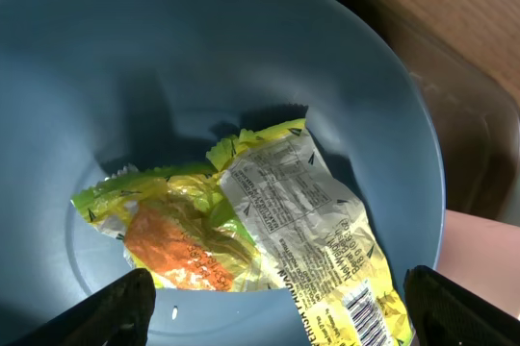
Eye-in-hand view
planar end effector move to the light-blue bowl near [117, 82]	left 0.06 meters, up 0.05 meters
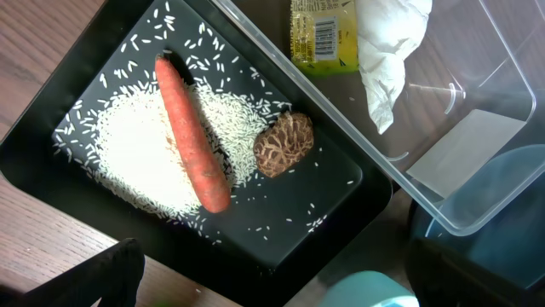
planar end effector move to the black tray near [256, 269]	left 0.02 meters, down 0.18 meters
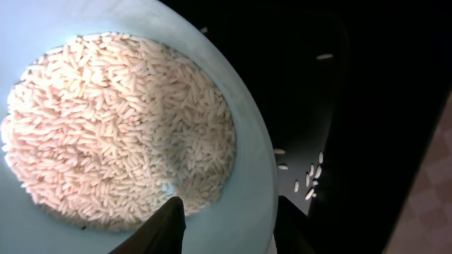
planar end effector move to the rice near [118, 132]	left 0.05 meters, up 0.03 meters
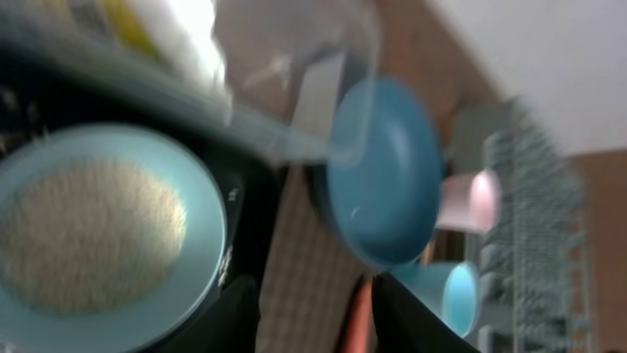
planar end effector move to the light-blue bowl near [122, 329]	left 0.12 meters, down 0.10 meters
